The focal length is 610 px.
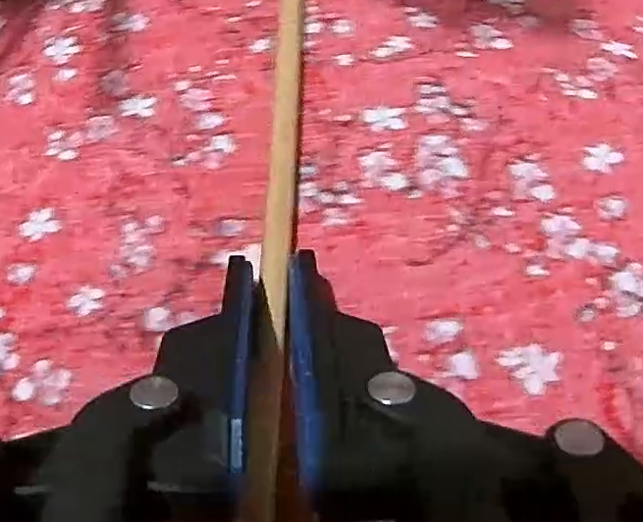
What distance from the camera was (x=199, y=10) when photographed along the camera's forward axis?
179 mm

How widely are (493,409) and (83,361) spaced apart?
0.289ft

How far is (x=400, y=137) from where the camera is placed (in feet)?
0.50

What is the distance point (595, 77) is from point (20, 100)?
0.569 feet

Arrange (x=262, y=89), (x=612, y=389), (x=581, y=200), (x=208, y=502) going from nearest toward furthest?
(x=208, y=502), (x=612, y=389), (x=581, y=200), (x=262, y=89)

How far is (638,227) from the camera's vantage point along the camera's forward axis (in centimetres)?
13.5

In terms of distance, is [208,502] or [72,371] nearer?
[208,502]

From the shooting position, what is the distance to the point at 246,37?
171 mm

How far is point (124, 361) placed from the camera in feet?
0.42

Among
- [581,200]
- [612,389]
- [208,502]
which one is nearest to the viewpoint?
[208,502]

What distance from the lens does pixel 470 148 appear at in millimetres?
149

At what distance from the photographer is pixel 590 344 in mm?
124

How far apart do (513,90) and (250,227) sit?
8.1cm

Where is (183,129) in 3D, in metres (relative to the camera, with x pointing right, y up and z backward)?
(-0.037, 0.035, -0.157)

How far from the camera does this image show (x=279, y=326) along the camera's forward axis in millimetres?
125

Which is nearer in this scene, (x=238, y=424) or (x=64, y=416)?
(x=238, y=424)

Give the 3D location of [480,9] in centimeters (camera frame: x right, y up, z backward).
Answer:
(5.1, 7.6, -17.2)

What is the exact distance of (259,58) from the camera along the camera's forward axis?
0.17 m

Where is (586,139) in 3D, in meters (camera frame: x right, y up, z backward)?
(0.071, 0.029, -0.148)

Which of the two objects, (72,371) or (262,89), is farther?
(262,89)

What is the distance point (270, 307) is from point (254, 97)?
64mm

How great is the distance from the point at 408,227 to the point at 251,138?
4.7 cm

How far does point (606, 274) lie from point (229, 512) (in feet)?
0.33
